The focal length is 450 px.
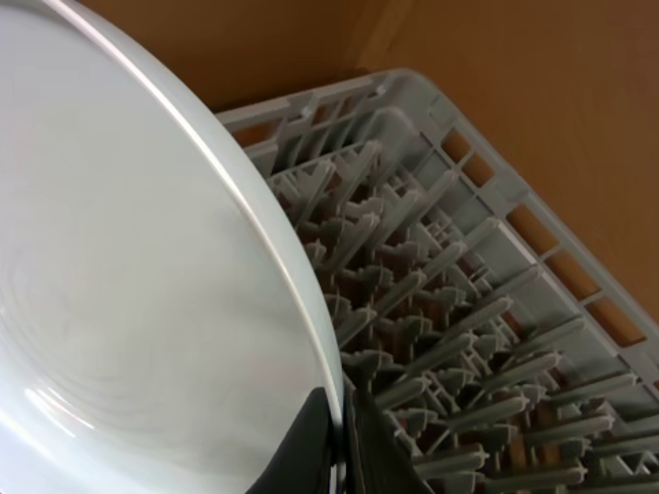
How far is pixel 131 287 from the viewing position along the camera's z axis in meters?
0.122

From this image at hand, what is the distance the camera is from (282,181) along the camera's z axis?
37.9 cm

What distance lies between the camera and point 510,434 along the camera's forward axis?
0.339 metres

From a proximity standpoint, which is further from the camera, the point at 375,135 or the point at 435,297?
the point at 375,135

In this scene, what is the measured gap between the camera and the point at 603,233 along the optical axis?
0.422 metres

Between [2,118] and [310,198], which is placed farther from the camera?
[310,198]

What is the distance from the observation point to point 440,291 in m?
0.392

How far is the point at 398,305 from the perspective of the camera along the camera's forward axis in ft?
1.228

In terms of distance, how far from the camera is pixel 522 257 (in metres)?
0.414

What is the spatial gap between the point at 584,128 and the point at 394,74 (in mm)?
185

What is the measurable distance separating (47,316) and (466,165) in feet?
1.240

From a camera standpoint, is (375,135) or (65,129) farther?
(375,135)

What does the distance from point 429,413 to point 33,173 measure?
293 millimetres

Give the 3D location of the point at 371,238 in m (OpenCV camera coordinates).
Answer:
(0.037, -0.008, 0.393)

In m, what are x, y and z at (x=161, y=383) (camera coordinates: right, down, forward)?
(-0.049, 0.040, 0.131)

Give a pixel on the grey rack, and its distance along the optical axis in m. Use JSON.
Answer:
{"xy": [507, 345], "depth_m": 0.405}

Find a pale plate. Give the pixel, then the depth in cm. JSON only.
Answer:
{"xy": [83, 276], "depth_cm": 12.7}

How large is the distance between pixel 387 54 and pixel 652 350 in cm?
41.7

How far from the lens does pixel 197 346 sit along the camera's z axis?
11.9cm
